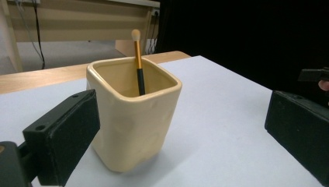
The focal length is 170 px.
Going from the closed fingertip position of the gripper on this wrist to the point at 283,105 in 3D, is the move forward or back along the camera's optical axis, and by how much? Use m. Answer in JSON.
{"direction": "back", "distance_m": 0.029}

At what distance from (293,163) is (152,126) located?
267 millimetres

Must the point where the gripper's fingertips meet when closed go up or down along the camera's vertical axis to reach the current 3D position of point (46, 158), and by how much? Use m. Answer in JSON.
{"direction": "down", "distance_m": 0.020}

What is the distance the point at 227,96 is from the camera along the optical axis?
0.429 metres

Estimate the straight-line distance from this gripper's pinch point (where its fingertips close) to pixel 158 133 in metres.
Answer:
0.097

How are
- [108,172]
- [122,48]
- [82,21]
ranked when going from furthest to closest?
[122,48] → [82,21] → [108,172]

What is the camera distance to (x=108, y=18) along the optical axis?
1534 millimetres

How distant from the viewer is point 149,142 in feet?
0.635

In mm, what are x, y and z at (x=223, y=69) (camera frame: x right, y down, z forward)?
(206, -82, 583)

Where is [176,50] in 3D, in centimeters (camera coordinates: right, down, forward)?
(10.6, -38.1, 149.1)

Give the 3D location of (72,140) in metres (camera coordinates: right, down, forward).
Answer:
(-0.037, 0.019, 0.068)

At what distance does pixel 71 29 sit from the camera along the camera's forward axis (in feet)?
4.507

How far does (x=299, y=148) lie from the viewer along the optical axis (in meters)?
0.074

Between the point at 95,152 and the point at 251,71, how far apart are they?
3.480ft

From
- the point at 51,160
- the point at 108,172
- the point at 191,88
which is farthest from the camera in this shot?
the point at 191,88

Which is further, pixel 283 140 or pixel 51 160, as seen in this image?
pixel 283 140

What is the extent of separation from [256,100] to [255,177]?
25.5 centimetres

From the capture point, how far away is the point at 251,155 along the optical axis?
27.7cm

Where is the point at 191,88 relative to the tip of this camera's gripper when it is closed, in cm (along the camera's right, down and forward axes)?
(5.9, -1.5, 31.4)

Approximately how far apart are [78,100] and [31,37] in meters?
1.538

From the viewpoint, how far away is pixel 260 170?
10.01 inches

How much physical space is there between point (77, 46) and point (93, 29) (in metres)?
0.832

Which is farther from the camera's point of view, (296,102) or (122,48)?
(122,48)

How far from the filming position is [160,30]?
155.1cm

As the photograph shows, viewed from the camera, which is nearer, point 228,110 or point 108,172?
point 108,172

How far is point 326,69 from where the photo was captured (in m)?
0.349

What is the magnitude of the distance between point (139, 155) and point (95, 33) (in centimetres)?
158.7
